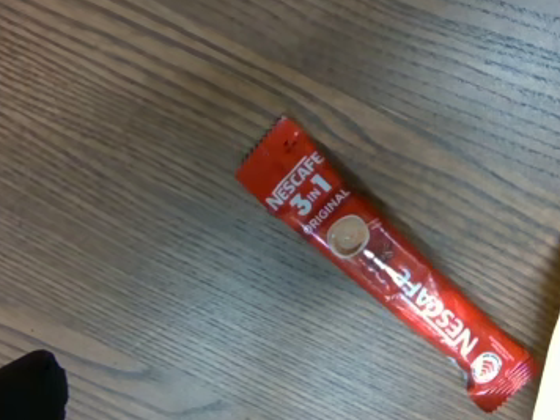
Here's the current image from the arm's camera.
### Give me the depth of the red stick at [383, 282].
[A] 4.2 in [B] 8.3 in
B

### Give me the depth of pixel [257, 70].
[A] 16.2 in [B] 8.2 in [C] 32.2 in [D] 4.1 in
B

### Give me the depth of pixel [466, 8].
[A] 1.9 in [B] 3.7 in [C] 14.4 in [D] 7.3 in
D

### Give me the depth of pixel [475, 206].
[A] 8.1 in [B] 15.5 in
A

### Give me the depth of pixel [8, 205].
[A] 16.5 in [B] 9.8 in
B

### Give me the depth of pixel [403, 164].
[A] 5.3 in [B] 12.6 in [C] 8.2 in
C

